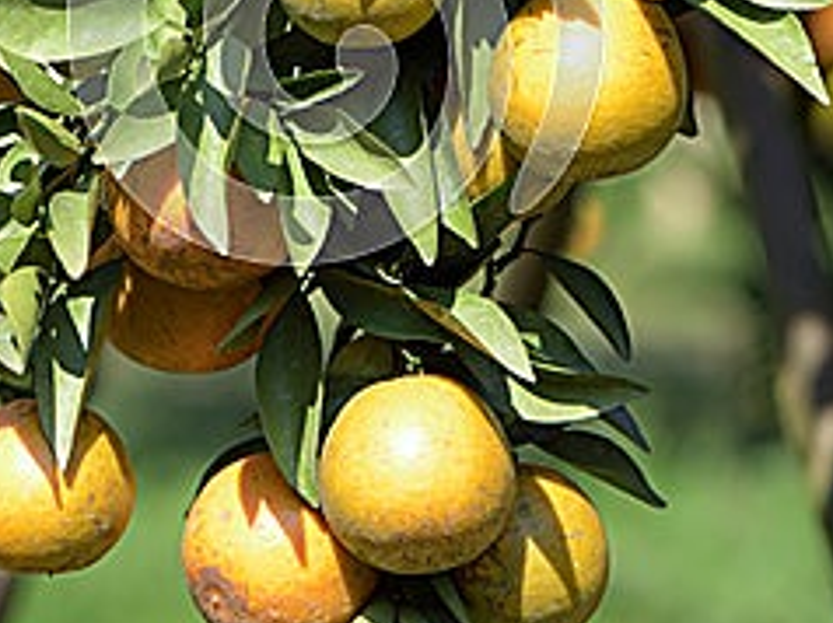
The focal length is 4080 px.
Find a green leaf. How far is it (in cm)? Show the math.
Location: (292, 393)
Edges: (295, 288), (313, 505)
Size in the image = √((313 - 295)² + (505 - 288)²) = 218 px
Real size ≈ 7.2 cm
Depth = focal length × real size / size in the image = 4080 × 7.2 / 218 = 134.8 cm
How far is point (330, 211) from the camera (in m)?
1.303
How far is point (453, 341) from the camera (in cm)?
134.6
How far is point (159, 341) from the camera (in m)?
1.379
